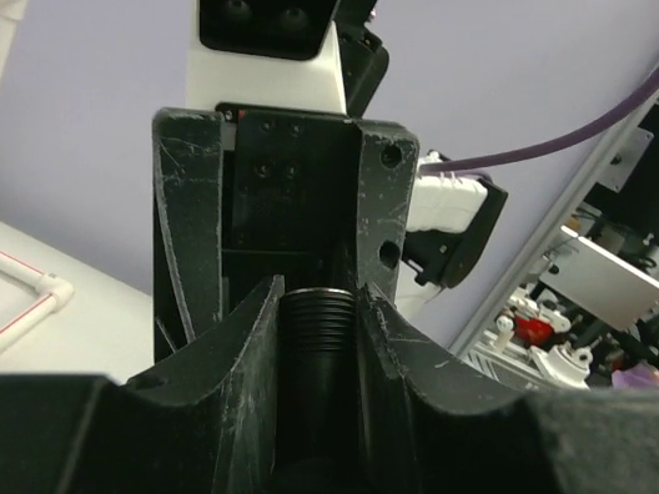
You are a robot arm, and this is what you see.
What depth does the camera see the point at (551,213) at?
About 31.6 inches

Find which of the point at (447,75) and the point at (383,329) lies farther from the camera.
The point at (447,75)

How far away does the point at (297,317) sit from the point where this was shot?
About 4.8 inches

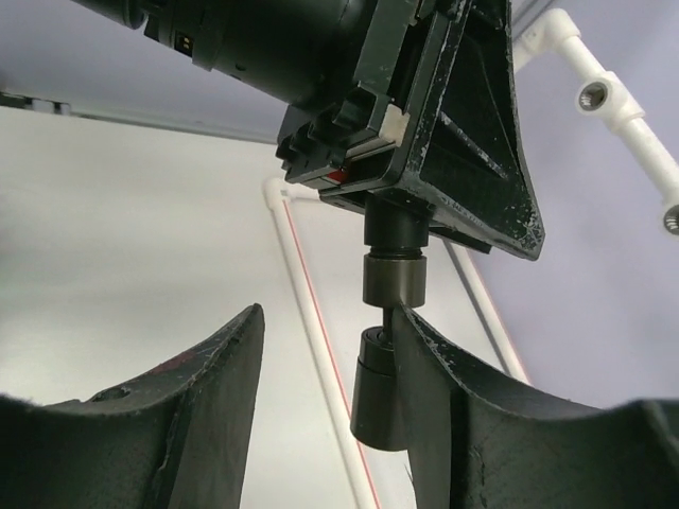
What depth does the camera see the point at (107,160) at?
About 20.5 inches

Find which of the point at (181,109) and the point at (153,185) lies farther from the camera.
The point at (181,109)

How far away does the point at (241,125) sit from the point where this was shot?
About 28.5 inches

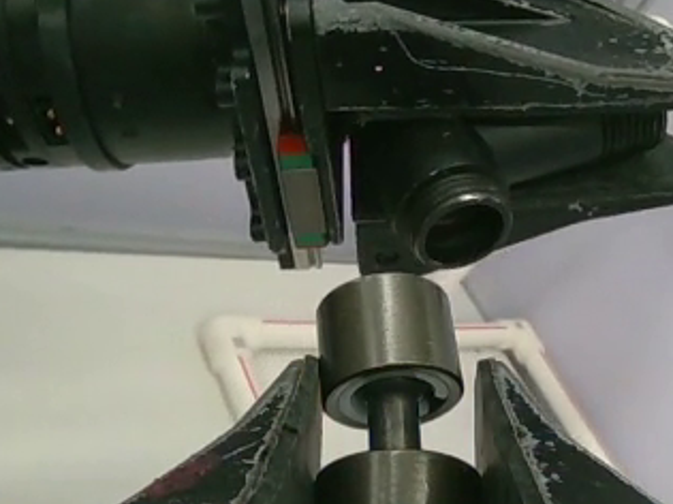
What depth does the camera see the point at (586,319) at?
About 34.9 inches

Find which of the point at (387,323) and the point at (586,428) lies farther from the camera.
The point at (586,428)

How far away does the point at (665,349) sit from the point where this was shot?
About 32.0 inches

